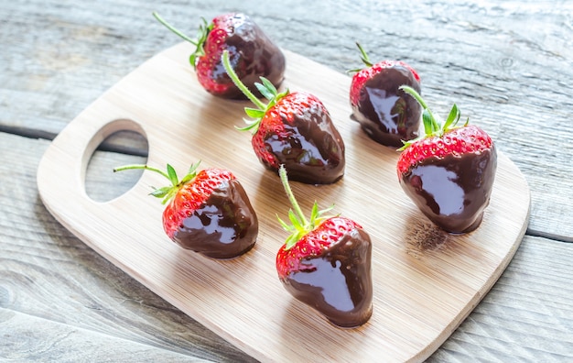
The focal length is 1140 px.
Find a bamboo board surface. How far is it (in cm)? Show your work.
Location: (250, 281)
Opposite edges: (52, 146), (488, 289)
Size in pixels = √((488 - 52)² + (289 - 146)²) = 459 px
Actual size ≈ 19.3 cm
Distance = focal length × actual size / size in pixels = 1140 × 19.3 / 459 = 47.9 cm
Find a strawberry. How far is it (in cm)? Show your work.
Location: (327, 263)
Opposite edges: (279, 170), (360, 324)
Size in pixels = √((360 - 279)² + (324 - 170)²) = 174 px
Actual size ≈ 6.7 cm
Distance = focal length × actual size / size in pixels = 1140 × 6.7 / 174 = 43.9 cm
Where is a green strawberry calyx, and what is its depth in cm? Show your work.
Location: (168, 175)
Opposite edges: (113, 171), (194, 178)
Size in pixels = √((194 - 113)² + (178 - 171)²) = 81 px
Actual size ≈ 3.3 cm
Distance = focal length × actual size / size in pixels = 1140 × 3.3 / 81 = 46.4 cm
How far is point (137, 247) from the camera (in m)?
0.484
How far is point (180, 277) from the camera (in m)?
0.473
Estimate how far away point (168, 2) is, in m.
0.615
